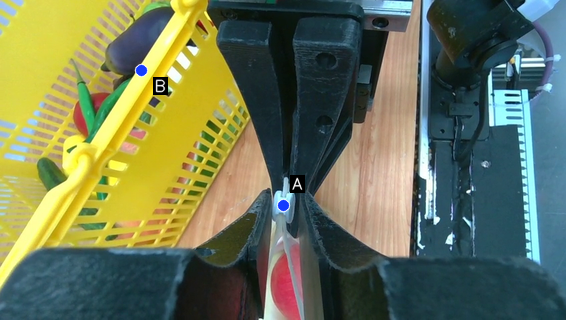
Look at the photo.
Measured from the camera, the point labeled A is fifteen centimetres away.
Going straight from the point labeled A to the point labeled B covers sixteen centimetres.
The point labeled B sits twenty-two centimetres from the camera.
